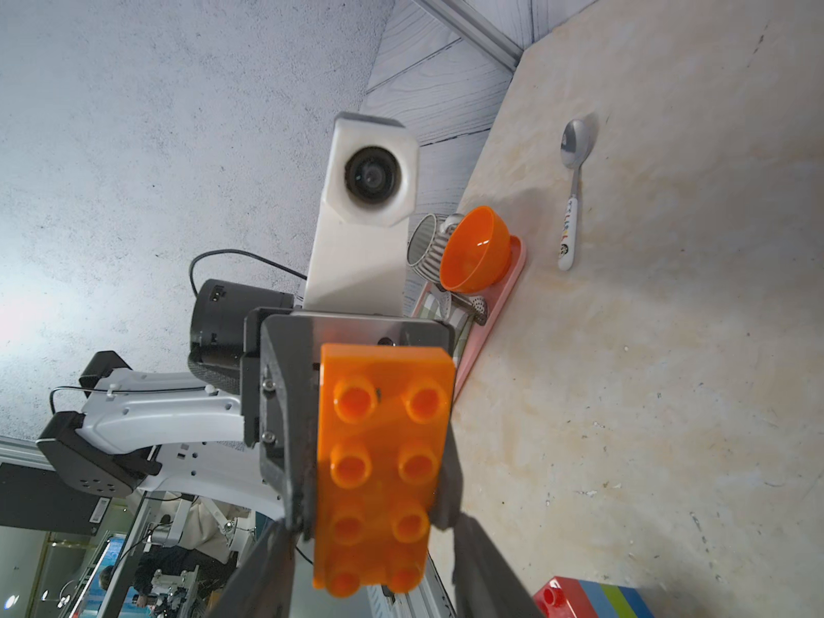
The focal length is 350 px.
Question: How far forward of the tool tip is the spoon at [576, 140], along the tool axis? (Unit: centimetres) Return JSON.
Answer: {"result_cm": 37.7}

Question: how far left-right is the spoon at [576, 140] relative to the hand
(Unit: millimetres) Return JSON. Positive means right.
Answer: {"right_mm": 223}

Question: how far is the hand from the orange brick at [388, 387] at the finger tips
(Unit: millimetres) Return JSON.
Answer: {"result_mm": 42}

